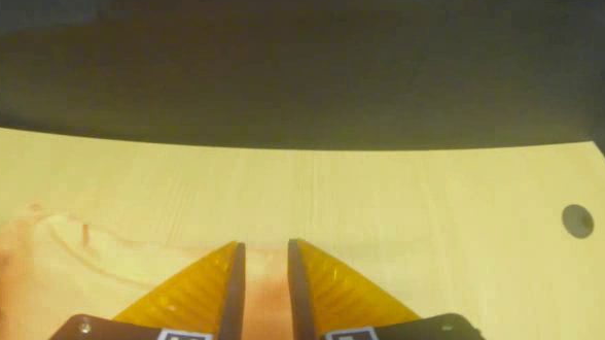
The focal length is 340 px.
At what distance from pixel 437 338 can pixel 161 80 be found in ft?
1.287

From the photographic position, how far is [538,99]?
0.390 meters

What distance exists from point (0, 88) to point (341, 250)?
55.8 centimetres

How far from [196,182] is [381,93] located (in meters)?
0.253

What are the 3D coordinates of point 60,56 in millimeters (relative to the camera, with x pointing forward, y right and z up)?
(317, -313, 153)

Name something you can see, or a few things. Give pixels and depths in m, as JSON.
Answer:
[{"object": "table", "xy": [429, 203], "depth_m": 0.357}, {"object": "shirt", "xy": [49, 277], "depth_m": 0.252}]

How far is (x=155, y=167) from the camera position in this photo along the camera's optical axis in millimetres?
393

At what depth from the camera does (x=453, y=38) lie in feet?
1.043

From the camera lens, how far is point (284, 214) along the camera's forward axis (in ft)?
1.147

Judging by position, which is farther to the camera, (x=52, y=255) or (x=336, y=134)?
(x=336, y=134)

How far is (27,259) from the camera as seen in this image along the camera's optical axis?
259mm

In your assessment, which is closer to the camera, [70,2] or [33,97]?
[70,2]

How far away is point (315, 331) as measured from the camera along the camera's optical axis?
94 mm

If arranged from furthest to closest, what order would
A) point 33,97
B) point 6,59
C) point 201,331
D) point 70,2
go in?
1. point 33,97
2. point 6,59
3. point 70,2
4. point 201,331

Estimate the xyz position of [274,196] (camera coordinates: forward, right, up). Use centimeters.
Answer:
(36.8, -3.1, -3.4)

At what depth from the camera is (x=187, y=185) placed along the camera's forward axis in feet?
1.231

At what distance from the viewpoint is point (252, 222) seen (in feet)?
1.126

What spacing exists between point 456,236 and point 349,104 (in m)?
0.215
